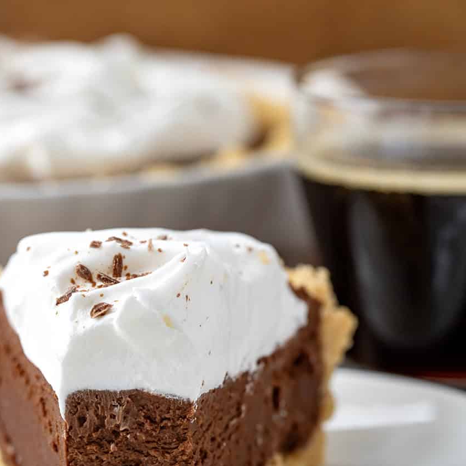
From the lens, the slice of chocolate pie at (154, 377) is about 447 mm away.
